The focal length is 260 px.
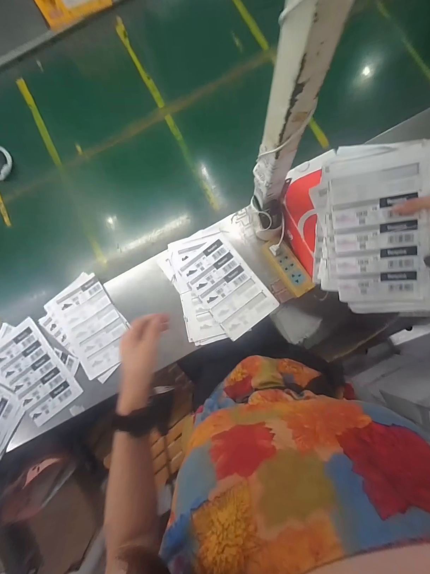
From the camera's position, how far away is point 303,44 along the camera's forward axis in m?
0.23

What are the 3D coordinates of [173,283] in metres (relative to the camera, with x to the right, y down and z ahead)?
(-0.107, -0.009, 0.662)

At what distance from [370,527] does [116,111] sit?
139.3 cm

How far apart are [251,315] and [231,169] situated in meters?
0.62

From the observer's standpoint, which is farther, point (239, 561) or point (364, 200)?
point (364, 200)

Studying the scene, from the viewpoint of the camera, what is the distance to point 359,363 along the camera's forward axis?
39.28 inches

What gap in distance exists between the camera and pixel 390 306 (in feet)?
1.57

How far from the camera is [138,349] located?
1.325 ft

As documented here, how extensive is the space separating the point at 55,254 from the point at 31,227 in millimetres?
117

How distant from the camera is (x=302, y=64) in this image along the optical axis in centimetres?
24.9

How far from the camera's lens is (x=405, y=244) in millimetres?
442

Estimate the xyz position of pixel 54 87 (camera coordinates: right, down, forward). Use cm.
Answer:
(-55.6, -69.0, 89.0)

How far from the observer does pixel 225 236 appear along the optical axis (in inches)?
26.30

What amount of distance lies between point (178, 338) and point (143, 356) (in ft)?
0.81

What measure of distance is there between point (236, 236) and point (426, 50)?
3.384 feet

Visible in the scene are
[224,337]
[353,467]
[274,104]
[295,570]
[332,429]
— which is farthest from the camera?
[224,337]

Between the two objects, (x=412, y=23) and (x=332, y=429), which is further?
(x=412, y=23)

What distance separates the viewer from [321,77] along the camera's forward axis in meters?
0.27

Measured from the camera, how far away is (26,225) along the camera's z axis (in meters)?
0.85

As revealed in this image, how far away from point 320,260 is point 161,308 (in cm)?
39.3

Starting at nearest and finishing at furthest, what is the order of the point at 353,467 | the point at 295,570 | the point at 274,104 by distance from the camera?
the point at 295,570 → the point at 353,467 → the point at 274,104

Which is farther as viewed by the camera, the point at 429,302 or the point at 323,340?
the point at 323,340

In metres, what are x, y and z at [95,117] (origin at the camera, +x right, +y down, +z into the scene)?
(-0.486, -0.688, 1.044)
